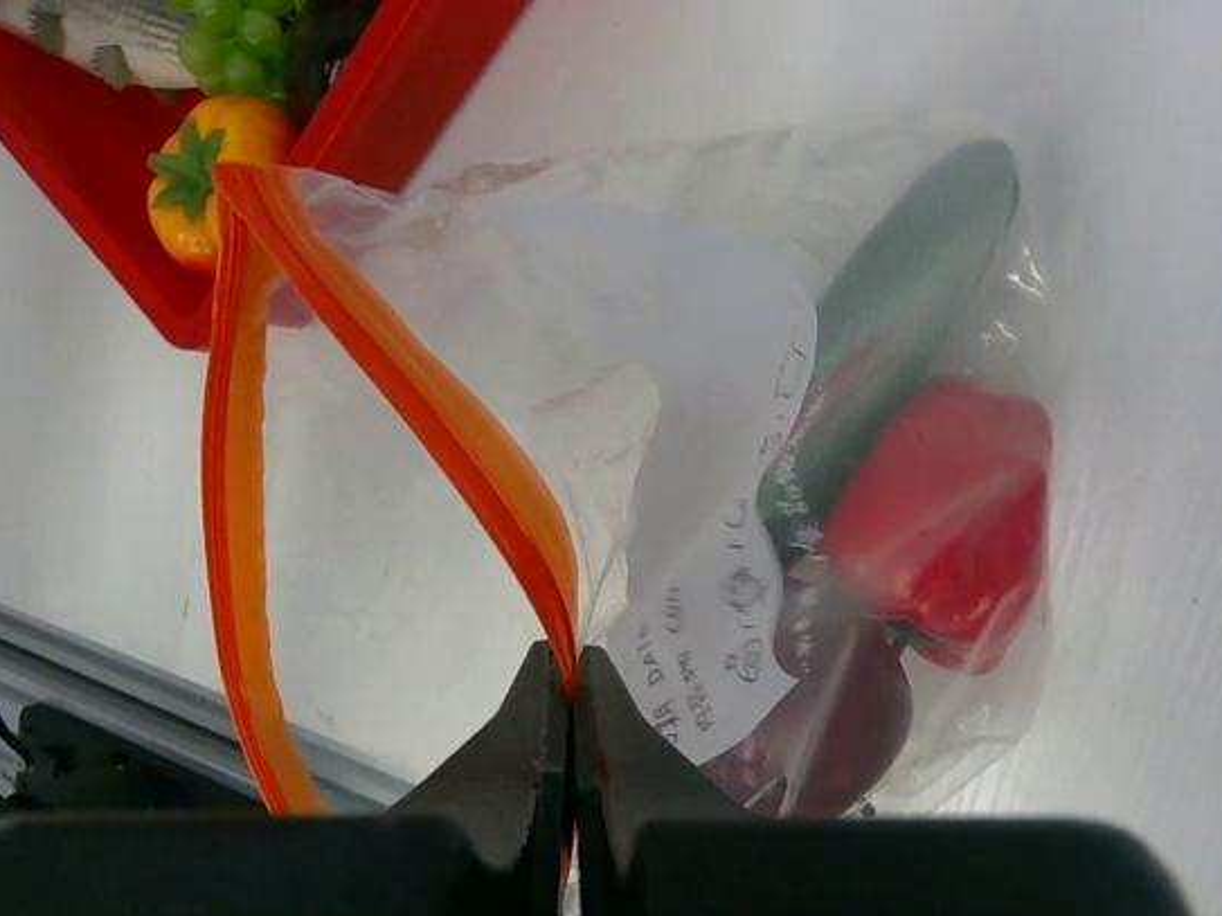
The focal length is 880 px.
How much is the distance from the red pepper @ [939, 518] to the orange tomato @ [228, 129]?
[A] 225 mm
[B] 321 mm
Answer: B
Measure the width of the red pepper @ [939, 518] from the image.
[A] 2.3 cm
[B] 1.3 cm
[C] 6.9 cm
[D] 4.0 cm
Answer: C
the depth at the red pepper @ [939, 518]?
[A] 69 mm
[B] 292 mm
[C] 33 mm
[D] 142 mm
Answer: B
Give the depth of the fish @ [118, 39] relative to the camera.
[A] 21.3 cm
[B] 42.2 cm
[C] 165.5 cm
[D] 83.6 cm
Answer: B
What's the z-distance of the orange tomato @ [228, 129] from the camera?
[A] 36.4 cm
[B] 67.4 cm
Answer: A
